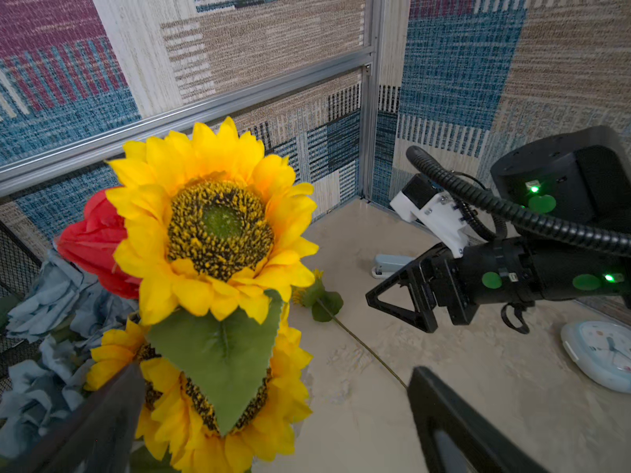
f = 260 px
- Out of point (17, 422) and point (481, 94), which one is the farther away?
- Point (481, 94)
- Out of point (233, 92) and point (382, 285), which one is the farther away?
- Point (233, 92)
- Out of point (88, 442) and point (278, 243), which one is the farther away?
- Point (278, 243)
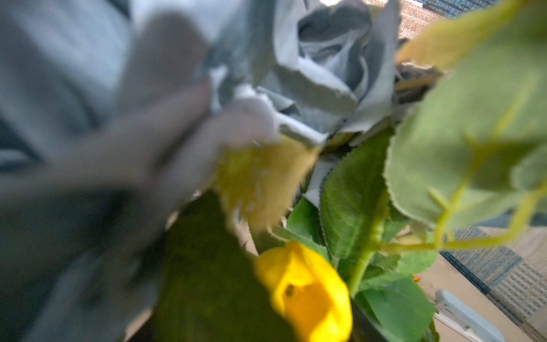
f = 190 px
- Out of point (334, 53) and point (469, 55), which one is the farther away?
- Point (334, 53)
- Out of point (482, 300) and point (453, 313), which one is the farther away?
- Point (482, 300)
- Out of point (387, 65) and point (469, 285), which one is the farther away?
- Point (469, 285)
